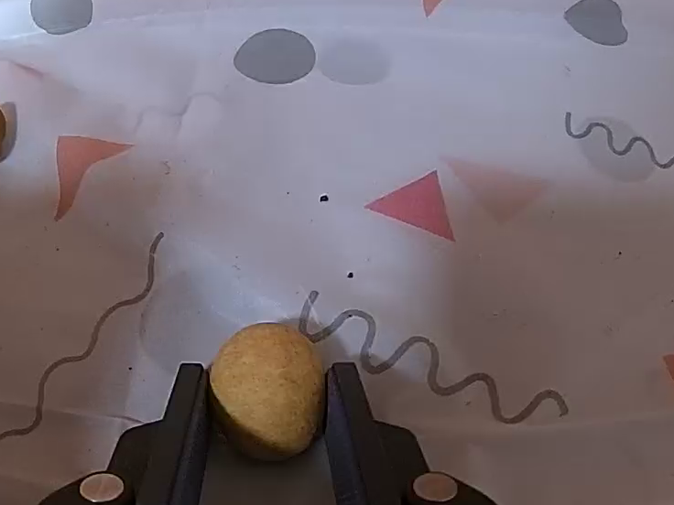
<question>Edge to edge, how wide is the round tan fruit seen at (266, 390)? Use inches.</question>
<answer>I'd say 0.9 inches.</answer>
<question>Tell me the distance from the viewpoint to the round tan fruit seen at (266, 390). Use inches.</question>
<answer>Roughly 4.2 inches.</answer>
